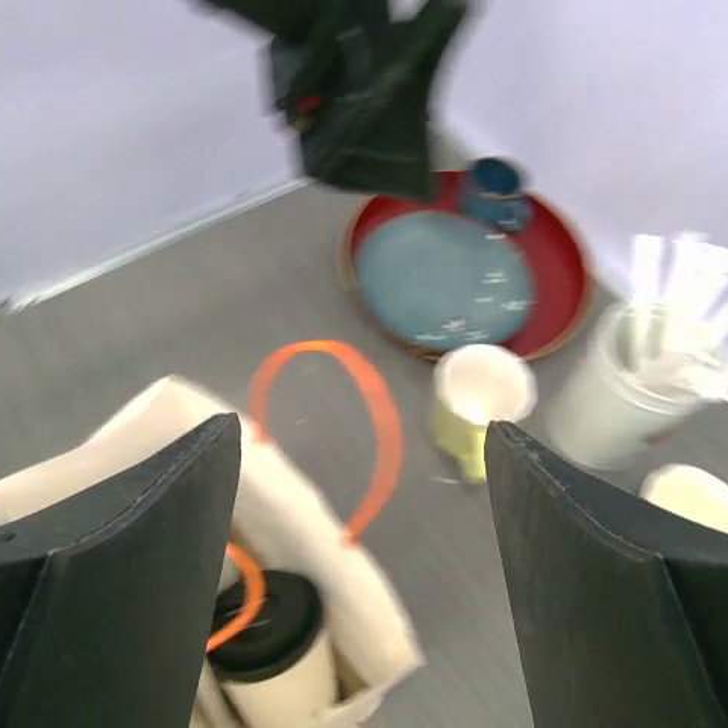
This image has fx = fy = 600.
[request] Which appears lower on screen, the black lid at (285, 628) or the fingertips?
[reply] In the picture, the black lid at (285, 628) appears lower than the fingertips.
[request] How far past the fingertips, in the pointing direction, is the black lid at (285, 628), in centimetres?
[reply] 3.3cm ahead.
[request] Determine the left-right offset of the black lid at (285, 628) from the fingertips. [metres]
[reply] Should be 0.053m left.
